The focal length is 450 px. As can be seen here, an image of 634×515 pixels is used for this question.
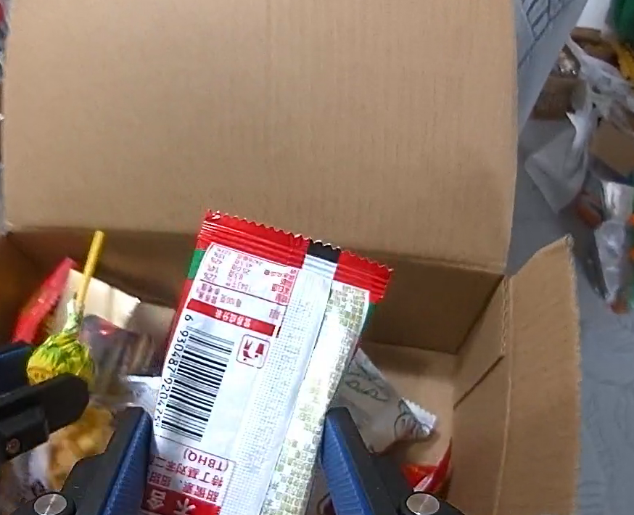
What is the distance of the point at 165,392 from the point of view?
0.358 ft

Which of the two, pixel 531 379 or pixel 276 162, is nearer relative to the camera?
pixel 531 379

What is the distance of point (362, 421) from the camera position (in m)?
0.158

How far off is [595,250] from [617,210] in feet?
0.512

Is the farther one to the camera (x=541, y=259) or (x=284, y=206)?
(x=284, y=206)

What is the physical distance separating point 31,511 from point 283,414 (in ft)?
0.220

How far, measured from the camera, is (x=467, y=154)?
0.477 feet

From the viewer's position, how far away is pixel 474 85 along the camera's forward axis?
139 millimetres

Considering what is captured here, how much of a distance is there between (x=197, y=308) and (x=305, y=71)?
0.090m

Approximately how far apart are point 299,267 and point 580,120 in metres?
1.300

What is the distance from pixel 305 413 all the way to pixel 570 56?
155.7 cm

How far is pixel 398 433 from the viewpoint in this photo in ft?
0.547

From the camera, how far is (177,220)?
169 mm

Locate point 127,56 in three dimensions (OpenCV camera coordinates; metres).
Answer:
(-0.073, -0.084, 0.157)

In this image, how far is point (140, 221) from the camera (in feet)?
0.566

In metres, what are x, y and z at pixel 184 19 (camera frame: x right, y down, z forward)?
(-0.047, -0.093, 0.151)

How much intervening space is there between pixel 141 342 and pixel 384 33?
0.161 metres

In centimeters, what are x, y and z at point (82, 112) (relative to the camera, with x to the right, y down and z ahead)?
(-9.7, -6.5, 16.6)

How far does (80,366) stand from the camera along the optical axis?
138mm

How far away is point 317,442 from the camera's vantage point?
4.32 inches

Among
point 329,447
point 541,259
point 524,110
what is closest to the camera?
point 329,447

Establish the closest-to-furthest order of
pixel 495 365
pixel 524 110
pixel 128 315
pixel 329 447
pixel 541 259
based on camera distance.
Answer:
1. pixel 329 447
2. pixel 541 259
3. pixel 495 365
4. pixel 128 315
5. pixel 524 110

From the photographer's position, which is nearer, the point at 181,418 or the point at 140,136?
the point at 181,418
